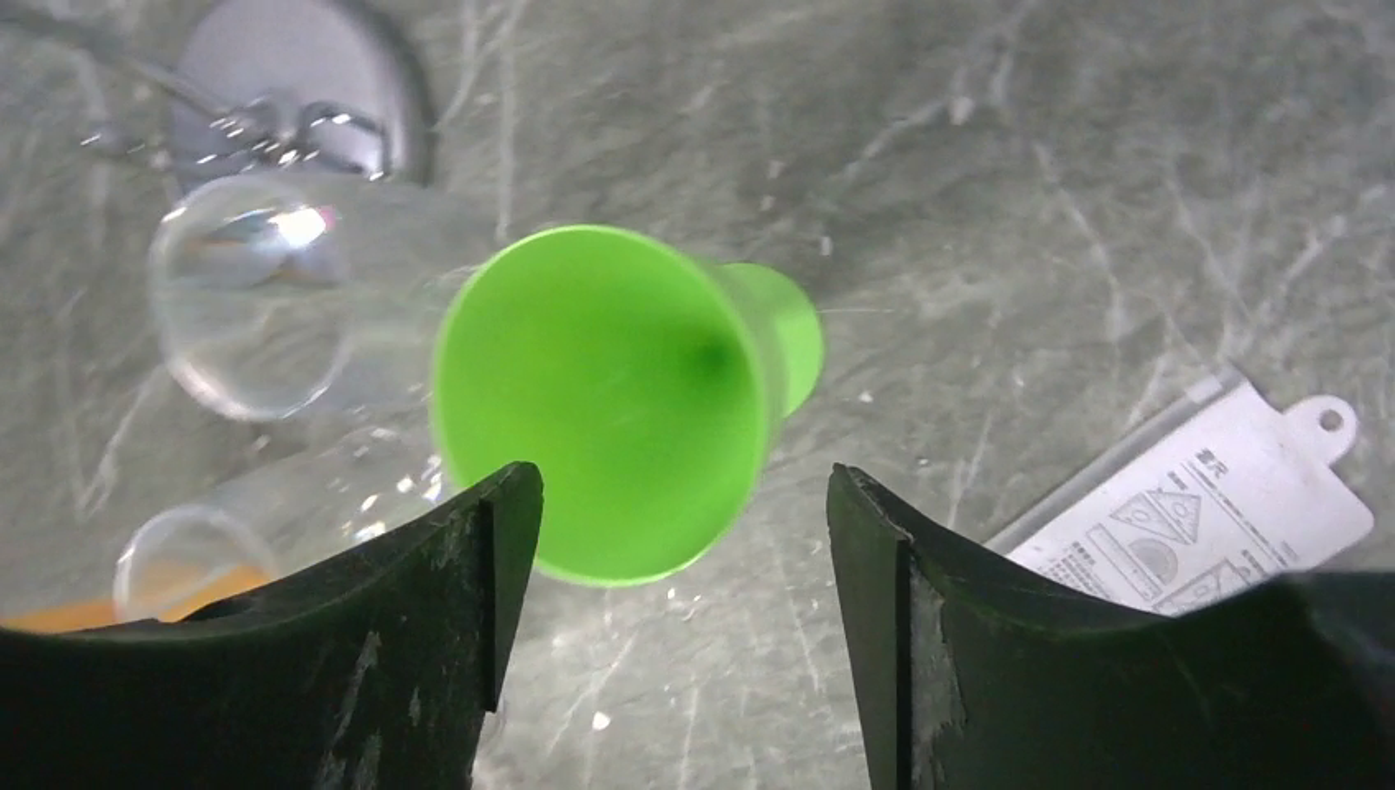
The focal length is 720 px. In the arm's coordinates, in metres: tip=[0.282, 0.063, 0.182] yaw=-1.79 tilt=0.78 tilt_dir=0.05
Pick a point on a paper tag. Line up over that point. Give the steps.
Paper tag: at (1228, 509)
Where the gripper would land: (791, 392)
Error right in the image ≈ 0.169 m
Error up in the image ≈ -0.043 m
Image right, in the arm's axes = (cos(yaw), sin(yaw)) = (cos(-1.79), sin(-1.79)) = (-0.217, -0.976)
Image up, in the arm's axes = (-sin(yaw), cos(yaw)) = (0.976, -0.217)
Move = error right · image right + error up · image up = 0.169 · (-0.217, -0.976) + (-0.043) · (0.976, -0.217) = (-0.079, -0.156) m
Goal = tip + move = (0.282, 0.063) + (-0.079, -0.156) = (0.203, -0.093) m
Distance to move = √((-0.079)² + (-0.156)²) = 0.175 m
Lined up already (within 0.02 m)? 0.175 ≥ 0.02, so no
